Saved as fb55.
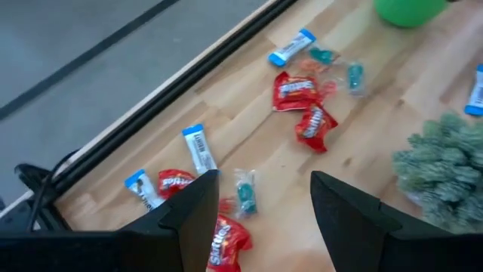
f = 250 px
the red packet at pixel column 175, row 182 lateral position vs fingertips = left 107 millimeters
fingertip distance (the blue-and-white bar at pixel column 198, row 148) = 282 millimeters
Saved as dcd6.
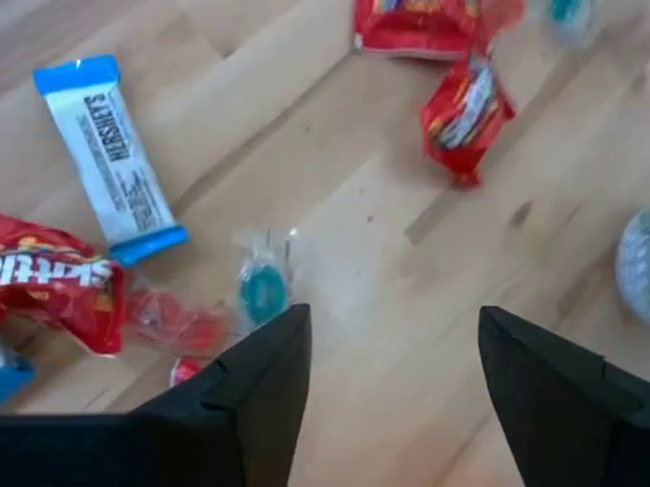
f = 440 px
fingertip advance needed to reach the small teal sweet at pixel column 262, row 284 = 106 millimeters
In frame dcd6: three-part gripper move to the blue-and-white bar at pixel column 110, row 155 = left 120 millimeters, up 28 millimeters, forward 99 millimeters
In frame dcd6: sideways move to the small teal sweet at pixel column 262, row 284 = left 59 millimeters
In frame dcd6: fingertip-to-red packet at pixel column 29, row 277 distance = 149 millimeters
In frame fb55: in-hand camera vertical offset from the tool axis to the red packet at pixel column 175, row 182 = down 121 millimeters
